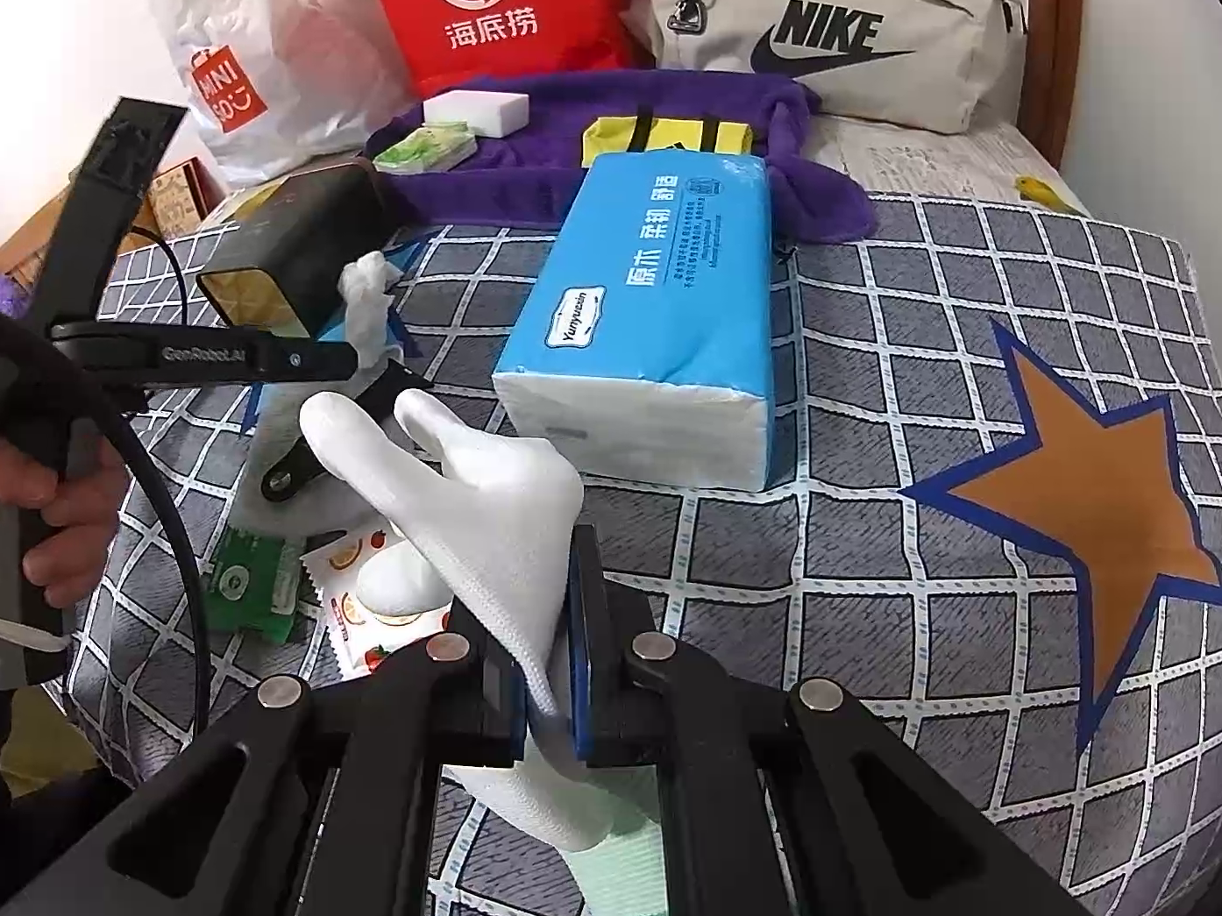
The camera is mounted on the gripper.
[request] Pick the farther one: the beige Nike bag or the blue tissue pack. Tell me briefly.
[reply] Farther: the beige Nike bag
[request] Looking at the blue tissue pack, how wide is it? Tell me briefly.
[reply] Probably around 0.083 m.
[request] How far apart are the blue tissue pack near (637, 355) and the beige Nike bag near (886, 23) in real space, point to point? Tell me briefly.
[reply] About 0.406 m apart.
